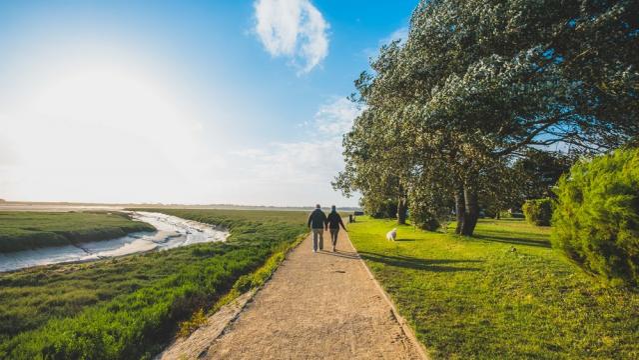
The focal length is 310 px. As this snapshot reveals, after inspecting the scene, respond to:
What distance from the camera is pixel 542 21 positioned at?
1129cm

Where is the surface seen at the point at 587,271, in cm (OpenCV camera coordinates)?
(603, 205, 697)

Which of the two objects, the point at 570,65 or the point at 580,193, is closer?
the point at 580,193

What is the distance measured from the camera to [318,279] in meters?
10.7

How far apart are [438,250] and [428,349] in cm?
1101

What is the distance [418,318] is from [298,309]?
2837 mm

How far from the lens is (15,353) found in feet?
18.9

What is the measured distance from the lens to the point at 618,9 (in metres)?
9.63

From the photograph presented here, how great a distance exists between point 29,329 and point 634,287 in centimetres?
1405

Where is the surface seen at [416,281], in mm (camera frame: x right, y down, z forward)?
(3049, 3174, 9711)

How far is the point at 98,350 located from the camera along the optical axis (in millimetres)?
5750

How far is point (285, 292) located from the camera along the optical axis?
9.09m

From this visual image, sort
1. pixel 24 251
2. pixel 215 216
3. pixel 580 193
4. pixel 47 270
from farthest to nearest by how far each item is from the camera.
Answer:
pixel 215 216 → pixel 24 251 → pixel 47 270 → pixel 580 193

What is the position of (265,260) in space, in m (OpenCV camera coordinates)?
(-2.82, 4.16, 16.06)

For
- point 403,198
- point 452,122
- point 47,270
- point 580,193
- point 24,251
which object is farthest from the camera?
point 403,198

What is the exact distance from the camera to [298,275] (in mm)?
11312

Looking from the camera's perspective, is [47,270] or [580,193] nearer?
[580,193]

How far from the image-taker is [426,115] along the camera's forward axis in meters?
11.5

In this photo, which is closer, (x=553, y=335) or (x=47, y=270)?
(x=553, y=335)

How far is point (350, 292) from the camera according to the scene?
9.02 meters

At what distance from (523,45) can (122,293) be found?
17754mm

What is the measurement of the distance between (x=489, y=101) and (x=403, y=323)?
809 cm

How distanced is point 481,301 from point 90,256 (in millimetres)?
24992
